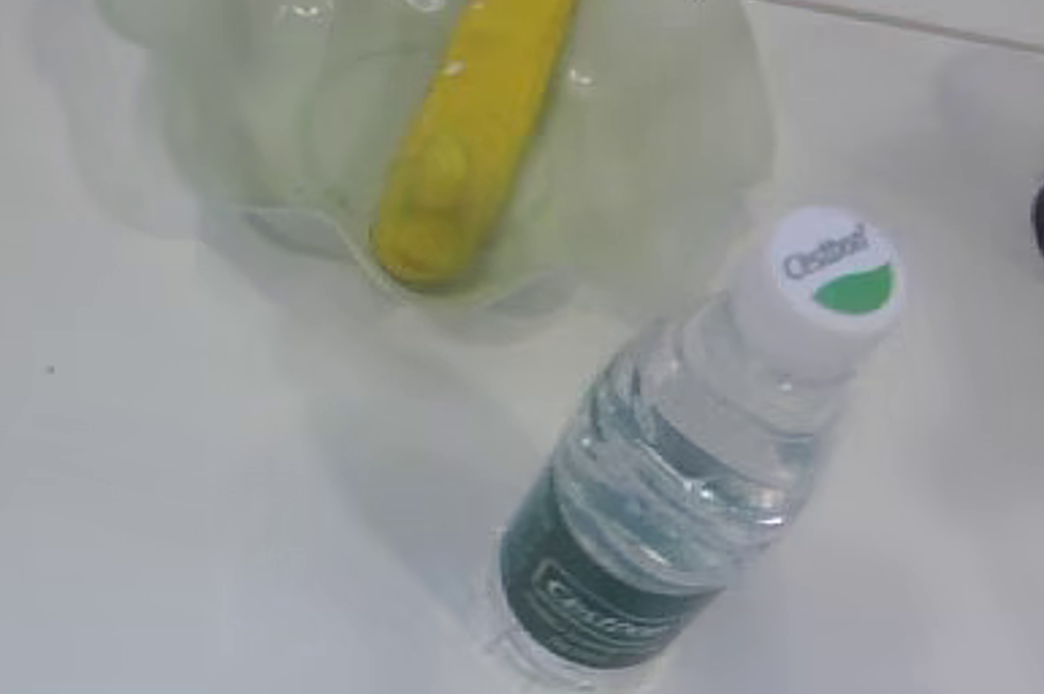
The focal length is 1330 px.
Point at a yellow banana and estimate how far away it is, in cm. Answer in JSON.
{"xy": [454, 172], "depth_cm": 35.8}
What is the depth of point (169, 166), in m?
0.442
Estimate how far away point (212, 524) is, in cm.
38.6
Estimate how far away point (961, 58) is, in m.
0.579
